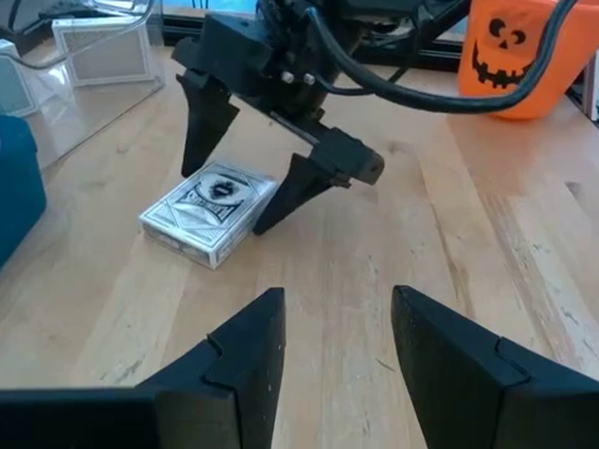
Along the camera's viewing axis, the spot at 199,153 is 33 cm out.
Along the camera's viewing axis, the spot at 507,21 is 40 cm out.
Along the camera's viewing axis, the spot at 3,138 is 27 cm out.
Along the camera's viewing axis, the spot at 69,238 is 30 cm out.
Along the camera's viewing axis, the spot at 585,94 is 51 cm out.
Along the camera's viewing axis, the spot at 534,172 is 40 cm out.
